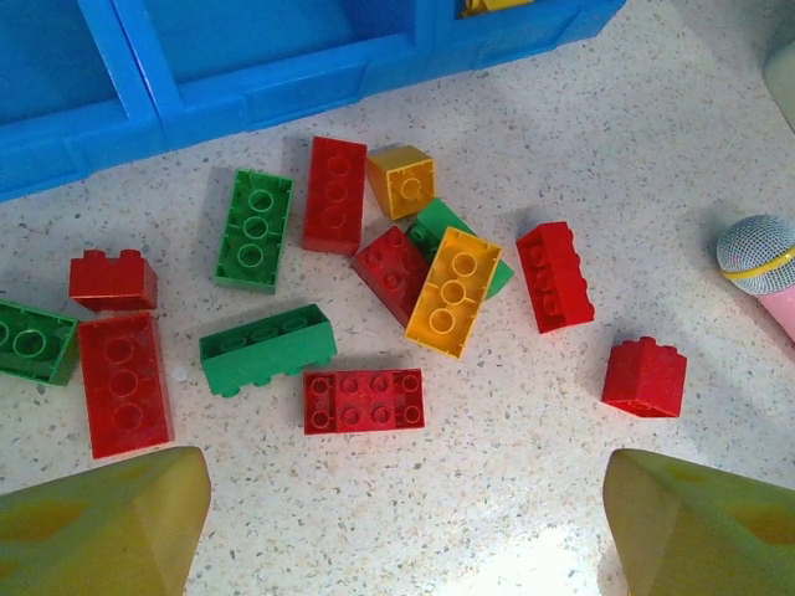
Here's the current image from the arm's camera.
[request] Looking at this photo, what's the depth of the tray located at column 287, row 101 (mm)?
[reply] 260 millimeters
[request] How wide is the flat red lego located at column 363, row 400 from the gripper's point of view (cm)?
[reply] 3.1 centimeters
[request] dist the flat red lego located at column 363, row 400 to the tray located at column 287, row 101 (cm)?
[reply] 16.5 centimeters
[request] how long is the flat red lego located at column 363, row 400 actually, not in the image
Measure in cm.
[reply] 6.3 centimeters
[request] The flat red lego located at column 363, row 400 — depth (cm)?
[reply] 25.3 centimeters
